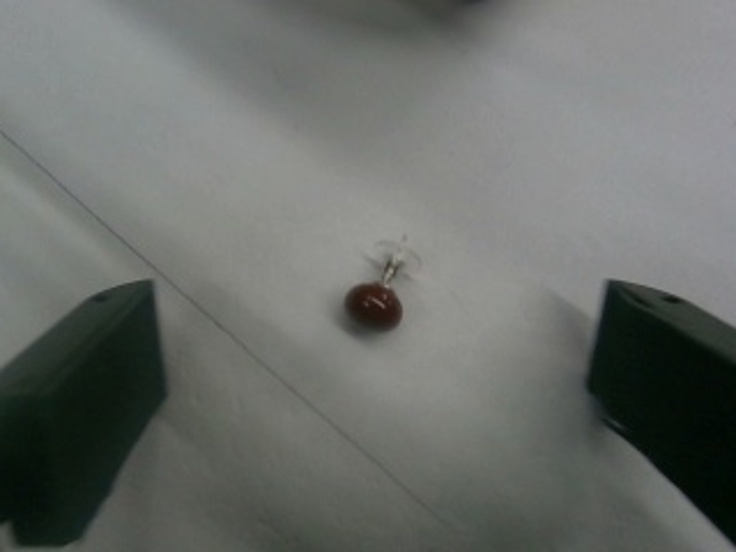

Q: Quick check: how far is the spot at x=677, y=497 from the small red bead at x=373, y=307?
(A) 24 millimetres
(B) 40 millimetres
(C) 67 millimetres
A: C
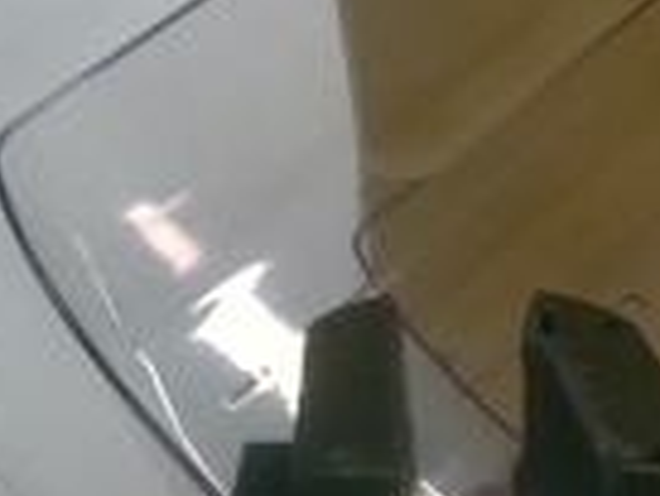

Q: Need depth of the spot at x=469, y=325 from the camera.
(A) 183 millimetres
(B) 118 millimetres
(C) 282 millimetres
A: C
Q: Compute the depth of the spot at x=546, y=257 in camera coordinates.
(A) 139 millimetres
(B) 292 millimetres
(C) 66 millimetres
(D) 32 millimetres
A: B
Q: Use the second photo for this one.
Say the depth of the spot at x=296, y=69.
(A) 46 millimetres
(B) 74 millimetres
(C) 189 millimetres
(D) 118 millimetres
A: C
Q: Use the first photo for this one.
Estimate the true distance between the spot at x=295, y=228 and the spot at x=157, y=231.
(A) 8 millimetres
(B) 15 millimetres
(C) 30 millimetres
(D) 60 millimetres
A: C
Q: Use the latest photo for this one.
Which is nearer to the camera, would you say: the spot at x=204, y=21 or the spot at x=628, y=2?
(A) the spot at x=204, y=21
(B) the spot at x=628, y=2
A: A
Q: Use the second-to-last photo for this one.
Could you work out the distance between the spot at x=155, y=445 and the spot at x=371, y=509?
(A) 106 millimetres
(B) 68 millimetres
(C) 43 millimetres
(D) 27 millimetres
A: C
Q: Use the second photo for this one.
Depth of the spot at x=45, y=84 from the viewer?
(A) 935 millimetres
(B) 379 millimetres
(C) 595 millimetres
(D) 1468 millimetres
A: B
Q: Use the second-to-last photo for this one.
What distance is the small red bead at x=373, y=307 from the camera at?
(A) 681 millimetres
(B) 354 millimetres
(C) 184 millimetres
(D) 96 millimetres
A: D
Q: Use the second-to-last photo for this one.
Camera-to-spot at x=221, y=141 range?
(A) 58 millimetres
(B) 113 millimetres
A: B
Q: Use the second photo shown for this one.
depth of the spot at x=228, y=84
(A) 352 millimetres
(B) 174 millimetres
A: B
